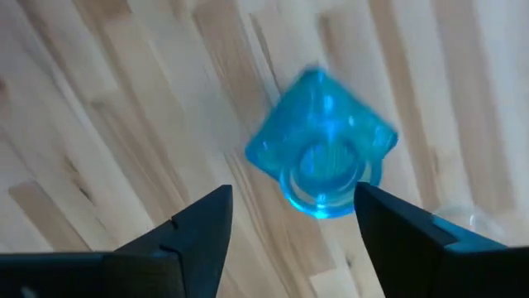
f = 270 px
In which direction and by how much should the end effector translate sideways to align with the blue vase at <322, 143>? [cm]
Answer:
That's 1.6 centimetres to the right.
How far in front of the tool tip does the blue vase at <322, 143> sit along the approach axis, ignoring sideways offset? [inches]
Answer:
Still 1.3 inches.
